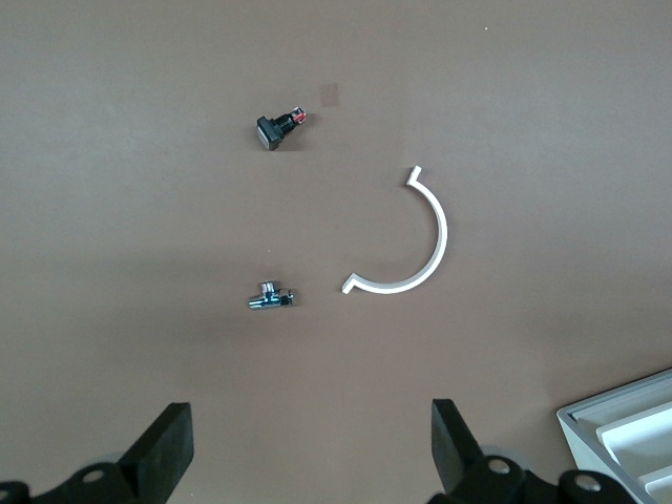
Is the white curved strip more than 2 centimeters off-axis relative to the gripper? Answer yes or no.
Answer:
yes
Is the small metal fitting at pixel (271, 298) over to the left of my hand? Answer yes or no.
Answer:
yes
